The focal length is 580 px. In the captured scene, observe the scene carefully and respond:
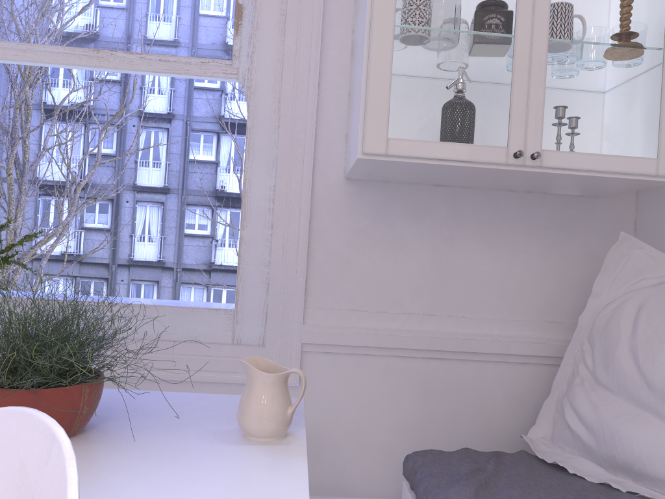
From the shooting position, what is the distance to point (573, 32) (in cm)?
143

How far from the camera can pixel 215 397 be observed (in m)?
1.45

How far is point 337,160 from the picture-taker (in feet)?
5.87

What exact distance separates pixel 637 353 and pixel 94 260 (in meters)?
4.55

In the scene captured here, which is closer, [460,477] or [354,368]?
[460,477]

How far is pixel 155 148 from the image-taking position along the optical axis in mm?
5042

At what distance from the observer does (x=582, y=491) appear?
4.42ft

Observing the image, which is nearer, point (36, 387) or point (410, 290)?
point (36, 387)

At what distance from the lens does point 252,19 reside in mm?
1905

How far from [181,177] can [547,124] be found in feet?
13.4

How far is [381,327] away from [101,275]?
3.88 metres

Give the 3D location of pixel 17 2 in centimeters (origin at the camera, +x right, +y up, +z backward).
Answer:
(-103, 80, -187)

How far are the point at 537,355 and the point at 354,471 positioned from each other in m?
0.68

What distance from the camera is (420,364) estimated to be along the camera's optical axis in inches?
70.9

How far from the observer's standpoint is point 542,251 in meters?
1.83

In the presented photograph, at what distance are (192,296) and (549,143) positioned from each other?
4.09 meters

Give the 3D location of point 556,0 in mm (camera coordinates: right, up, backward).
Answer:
(555, 616, -1428)

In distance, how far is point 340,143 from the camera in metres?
1.79

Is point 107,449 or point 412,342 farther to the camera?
point 412,342

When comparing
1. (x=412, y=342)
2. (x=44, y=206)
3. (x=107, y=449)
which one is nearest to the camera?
(x=107, y=449)

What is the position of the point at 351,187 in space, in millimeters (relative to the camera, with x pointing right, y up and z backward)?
(60, 193, -1791)

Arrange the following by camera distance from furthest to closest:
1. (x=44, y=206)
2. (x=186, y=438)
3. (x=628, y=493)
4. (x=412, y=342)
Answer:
(x=44, y=206), (x=412, y=342), (x=628, y=493), (x=186, y=438)

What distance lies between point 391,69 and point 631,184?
2.38 feet
